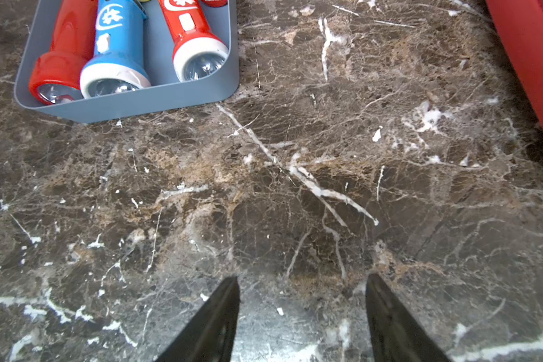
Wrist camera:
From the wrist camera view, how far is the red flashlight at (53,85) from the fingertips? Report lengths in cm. 25.1 cm.
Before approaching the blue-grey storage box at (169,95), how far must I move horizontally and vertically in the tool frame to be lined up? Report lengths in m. The gripper should go 0.113 m to the left and 0.049 m up.
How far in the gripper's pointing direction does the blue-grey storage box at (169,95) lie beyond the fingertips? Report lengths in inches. 5.1 in.
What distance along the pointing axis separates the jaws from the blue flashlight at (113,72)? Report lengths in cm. Approx. 12.9 cm.
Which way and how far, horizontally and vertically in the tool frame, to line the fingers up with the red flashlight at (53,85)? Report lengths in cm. Aligning the claw with the red flashlight at (53,85) in the tool frame takes 20.8 cm to the left and 5.6 cm up.
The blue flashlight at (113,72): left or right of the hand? Pretty sure it's left.
